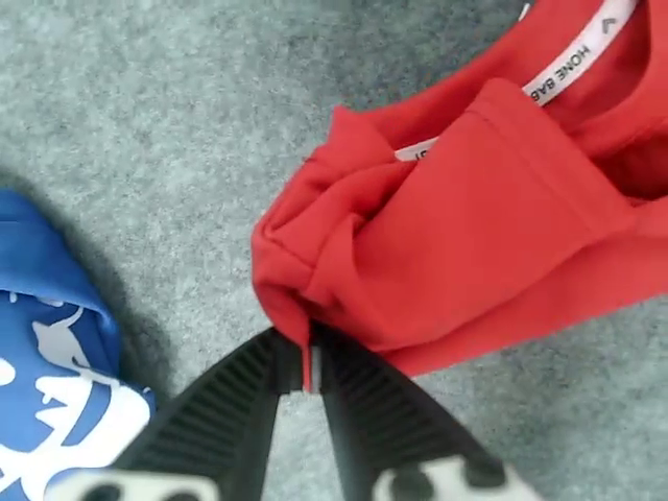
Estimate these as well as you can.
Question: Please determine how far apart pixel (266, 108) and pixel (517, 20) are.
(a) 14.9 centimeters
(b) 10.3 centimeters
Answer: b

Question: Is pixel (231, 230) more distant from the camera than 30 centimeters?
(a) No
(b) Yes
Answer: a

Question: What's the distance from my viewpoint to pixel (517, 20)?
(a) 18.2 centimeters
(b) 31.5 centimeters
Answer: a

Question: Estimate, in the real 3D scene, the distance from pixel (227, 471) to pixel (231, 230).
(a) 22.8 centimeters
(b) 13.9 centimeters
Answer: b

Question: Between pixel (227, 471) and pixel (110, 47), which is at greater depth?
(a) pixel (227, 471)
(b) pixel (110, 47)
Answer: b

